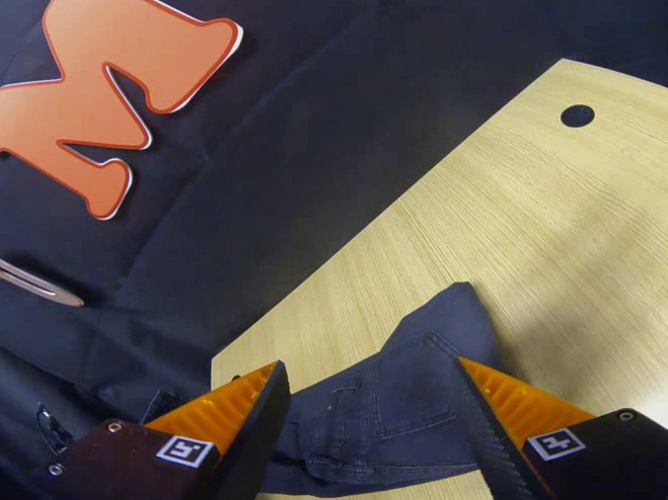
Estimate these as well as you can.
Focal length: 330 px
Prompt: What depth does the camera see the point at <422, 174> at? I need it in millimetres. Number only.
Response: 511

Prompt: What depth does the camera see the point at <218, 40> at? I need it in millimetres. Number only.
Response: 273

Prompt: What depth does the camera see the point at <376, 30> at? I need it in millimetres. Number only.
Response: 307

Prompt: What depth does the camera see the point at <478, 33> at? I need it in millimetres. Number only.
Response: 327

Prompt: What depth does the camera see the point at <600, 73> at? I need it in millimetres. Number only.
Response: 296

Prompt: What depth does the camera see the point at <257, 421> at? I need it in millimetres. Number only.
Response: 102

